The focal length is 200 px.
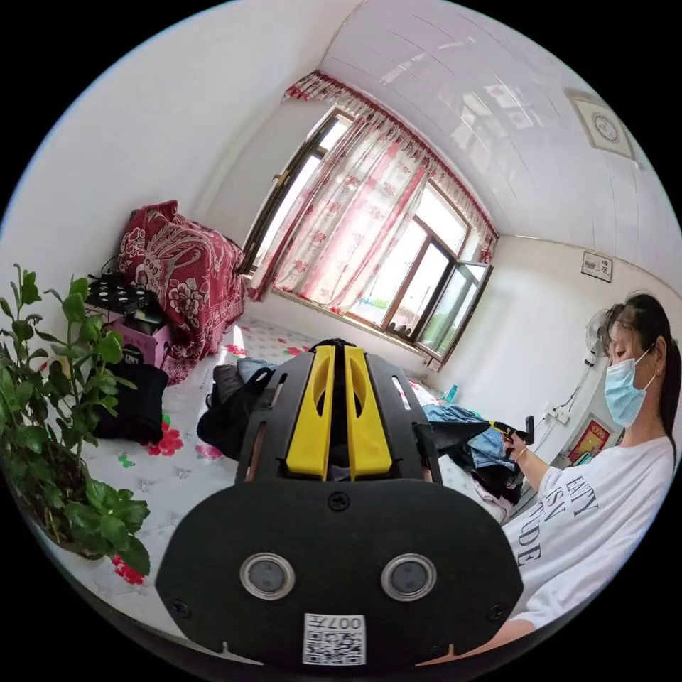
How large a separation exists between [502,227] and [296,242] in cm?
323.4

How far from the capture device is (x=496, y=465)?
0.902m

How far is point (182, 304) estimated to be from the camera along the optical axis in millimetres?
648

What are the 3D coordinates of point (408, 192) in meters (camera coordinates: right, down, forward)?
(0.706, -1.659, 1.717)

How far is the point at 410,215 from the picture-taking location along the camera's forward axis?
1.867m

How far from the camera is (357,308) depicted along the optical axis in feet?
8.000

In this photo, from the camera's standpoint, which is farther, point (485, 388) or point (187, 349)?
point (485, 388)

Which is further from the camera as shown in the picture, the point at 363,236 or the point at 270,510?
the point at 363,236

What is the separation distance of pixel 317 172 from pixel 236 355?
1.623 metres

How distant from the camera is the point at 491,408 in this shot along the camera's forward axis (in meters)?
2.098

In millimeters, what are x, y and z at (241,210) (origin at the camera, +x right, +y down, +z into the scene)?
(-883, -1178, 1378)

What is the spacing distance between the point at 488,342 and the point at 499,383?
612 mm

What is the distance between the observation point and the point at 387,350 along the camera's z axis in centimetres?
256.3

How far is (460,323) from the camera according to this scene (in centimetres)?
260.2

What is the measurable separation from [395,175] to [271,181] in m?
1.264

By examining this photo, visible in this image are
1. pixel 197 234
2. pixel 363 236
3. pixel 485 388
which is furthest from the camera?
pixel 485 388

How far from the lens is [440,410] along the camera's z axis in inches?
57.10

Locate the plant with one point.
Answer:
(64, 426)
